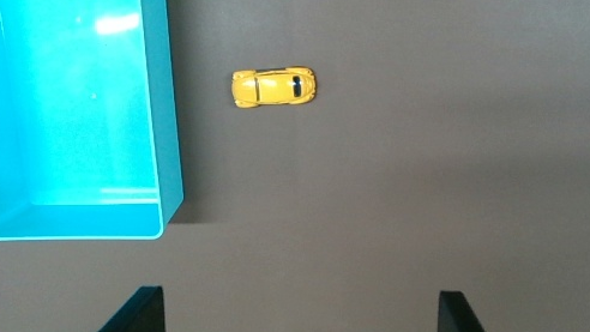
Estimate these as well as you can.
Determine whether the car is narrower than 10 cm. Yes or no?
yes

Could you estimate how far the bin is from the camera? Reply in plain English.
Looking through the camera, the bin is about 58.1 cm away.

What's your best estimate of how long the car is? Reply in plain English.
The longest measurement of the car is around 10.6 cm.

